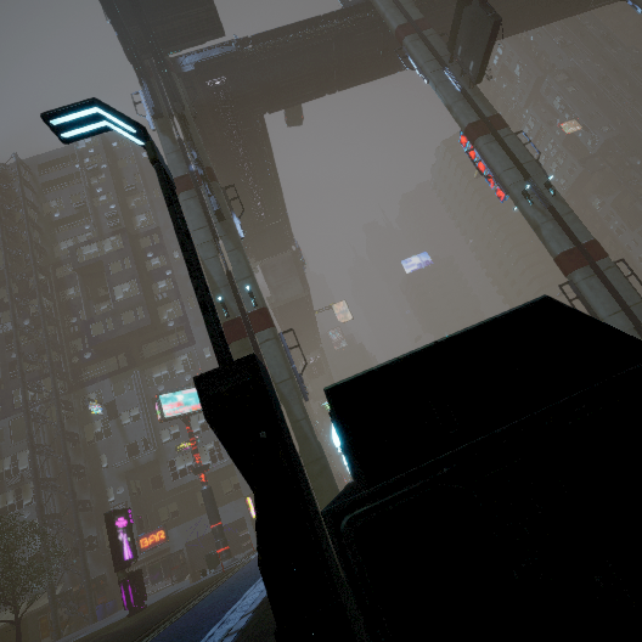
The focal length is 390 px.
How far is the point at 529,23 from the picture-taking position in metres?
33.0

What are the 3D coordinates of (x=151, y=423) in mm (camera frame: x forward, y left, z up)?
(35776, 15180, -9358)

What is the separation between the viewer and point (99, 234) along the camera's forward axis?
4289cm

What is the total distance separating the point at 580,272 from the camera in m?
17.6

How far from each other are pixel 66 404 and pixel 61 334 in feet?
25.7

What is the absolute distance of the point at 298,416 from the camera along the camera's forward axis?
53.0ft

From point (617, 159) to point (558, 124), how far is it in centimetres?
1057

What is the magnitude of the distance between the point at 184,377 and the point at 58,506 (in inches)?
570

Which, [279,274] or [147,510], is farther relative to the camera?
[279,274]

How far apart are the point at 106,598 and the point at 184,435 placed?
43.8ft

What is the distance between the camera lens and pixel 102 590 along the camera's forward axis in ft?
103

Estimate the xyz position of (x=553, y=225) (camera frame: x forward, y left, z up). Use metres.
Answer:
(18.70, -11.52, 4.67)

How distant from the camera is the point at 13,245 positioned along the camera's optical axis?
4462 cm

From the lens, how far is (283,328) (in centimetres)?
6256

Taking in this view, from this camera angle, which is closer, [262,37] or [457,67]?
[457,67]

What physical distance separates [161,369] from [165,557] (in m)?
16.2

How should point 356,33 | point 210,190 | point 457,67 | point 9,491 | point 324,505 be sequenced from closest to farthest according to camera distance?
1. point 324,505
2. point 210,190
3. point 457,67
4. point 356,33
5. point 9,491

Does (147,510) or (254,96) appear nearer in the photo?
(254,96)

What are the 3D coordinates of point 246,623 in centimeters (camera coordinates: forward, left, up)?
(790, 153, -625)

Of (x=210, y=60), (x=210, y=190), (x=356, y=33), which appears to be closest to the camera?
(x=210, y=190)

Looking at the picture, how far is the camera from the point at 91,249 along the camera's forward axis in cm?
4228

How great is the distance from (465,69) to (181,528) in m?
38.7

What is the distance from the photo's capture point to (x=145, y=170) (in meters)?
47.8
